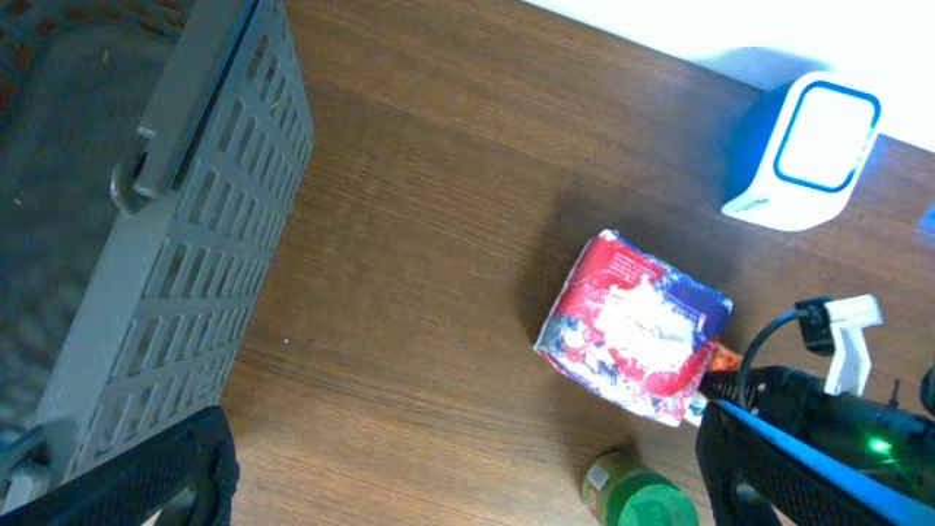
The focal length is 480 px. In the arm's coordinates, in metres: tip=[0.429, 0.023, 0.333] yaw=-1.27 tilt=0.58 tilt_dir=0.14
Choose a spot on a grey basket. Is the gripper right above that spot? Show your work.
Grey basket: pixel (157, 116)
Going straight down, the gripper lands at: (430, 343)
Offset right in the image ≈ -0.104 m
Offset up in the image ≈ 0.093 m
Image right, in the arm's axes = (cos(yaw), sin(yaw)) = (cos(-1.27), sin(-1.27)) = (0.296, -0.955)
Image up, in the arm's axes = (-sin(yaw), cos(yaw)) = (0.955, 0.296)
Move = offset right * image right + offset up * image up = -0.104 * (0.296, -0.955) + 0.093 * (0.955, 0.296) = (0.058, 0.127) m
Goal = tip + move = (0.429, 0.023) + (0.058, 0.127) = (0.487, 0.150) m
Length of the move = sqrt(0.058^2 + 0.127^2) = 0.140 m
Lined up (within 0.02 m)? 0.140 >= 0.02, so no
